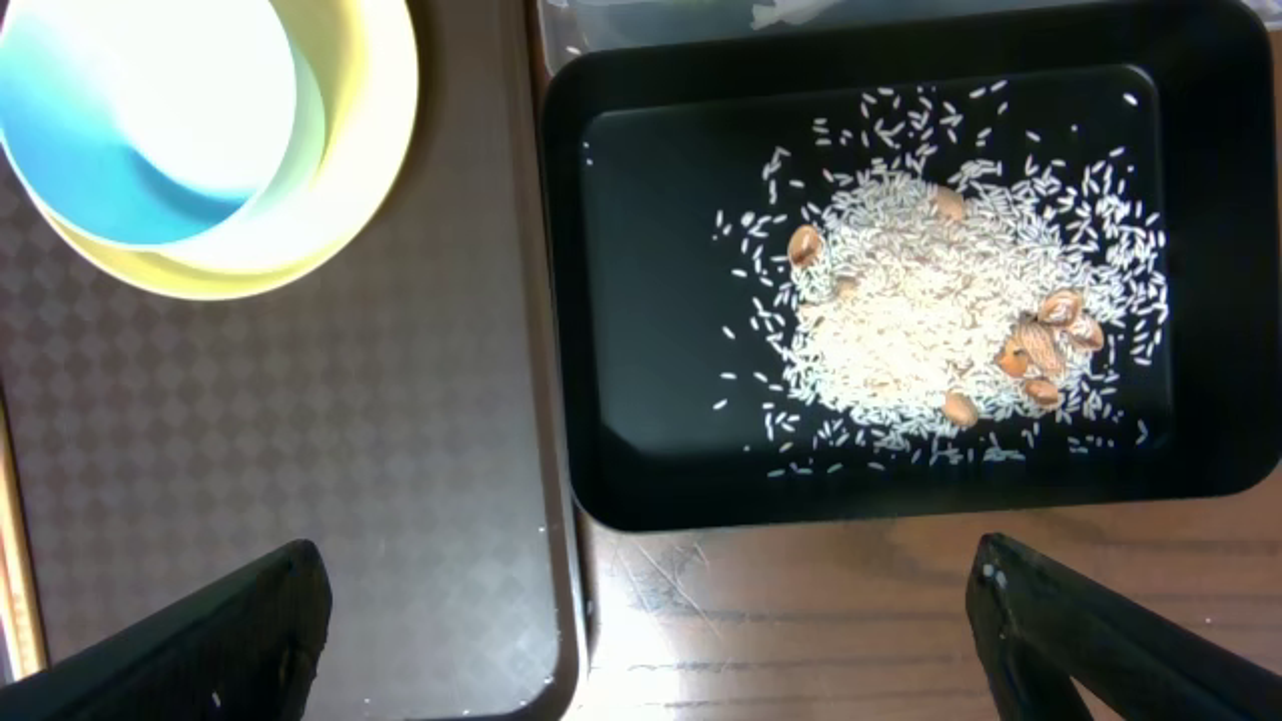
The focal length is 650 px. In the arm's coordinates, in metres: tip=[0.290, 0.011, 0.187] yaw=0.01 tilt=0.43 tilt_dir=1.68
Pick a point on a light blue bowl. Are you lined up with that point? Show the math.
Light blue bowl: pixel (145, 107)
Spot straight below the gripper: (656, 436)
Offset right in the image: about -0.233 m
Offset up in the image: about 0.147 m
Image right, in the arm's axes = (cos(yaw), sin(yaw)) = (cos(0.01), sin(0.01)) = (1.000, 0.010)
Image up, in the arm's axes = (-sin(yaw), cos(yaw)) = (-0.010, 1.000)
Move = offset right * image right + offset up * image up = -0.233 * (1.000, 0.010) + 0.147 * (-0.010, 1.000) = (-0.234, 0.145) m
Target = tip + move = (0.290, 0.011) + (-0.234, 0.145) = (0.056, 0.156) m
Length of the move = sqrt((-0.234)^2 + 0.145^2) = 0.275 m
Lined up (within 0.02 m)? 0.275 >= 0.02, so no
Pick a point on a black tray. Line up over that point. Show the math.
Black tray: pixel (670, 119)
Spot straight below the gripper: (656, 436)
Offset right in the image: about 0.004 m
Offset up in the image: about 0.140 m
Image right, in the arm's axes = (cos(yaw), sin(yaw)) = (cos(0.01), sin(0.01)) = (1.000, 0.010)
Image up, in the arm's axes = (-sin(yaw), cos(yaw)) = (-0.010, 1.000)
Move = offset right * image right + offset up * image up = 0.004 * (1.000, 0.010) + 0.140 * (-0.010, 1.000) = (0.003, 0.140) m
Target = tip + move = (0.290, 0.011) + (0.003, 0.140) = (0.293, 0.151) m
Length of the move = sqrt(0.003^2 + 0.140^2) = 0.140 m
Lined up before moving (within 0.02 m)? 0.140 >= 0.02, so no
